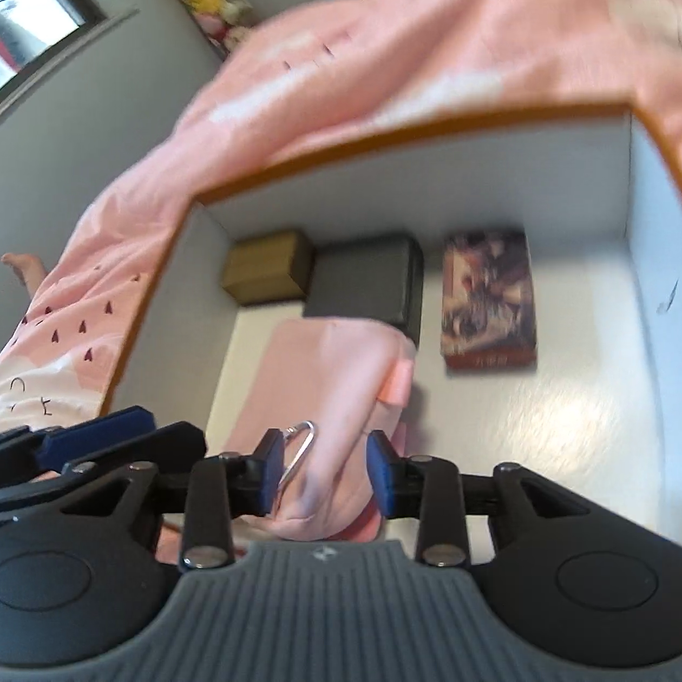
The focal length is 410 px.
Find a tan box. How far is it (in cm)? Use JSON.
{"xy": [268, 274], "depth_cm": 27.8}
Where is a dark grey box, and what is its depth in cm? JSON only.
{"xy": [366, 287], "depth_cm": 26.4}
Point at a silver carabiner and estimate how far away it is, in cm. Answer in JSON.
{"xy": [298, 455], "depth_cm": 20.0}
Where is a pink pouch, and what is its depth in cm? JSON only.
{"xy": [312, 368], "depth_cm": 22.4}
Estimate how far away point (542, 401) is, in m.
0.208
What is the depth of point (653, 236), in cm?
16.2
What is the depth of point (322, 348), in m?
0.227
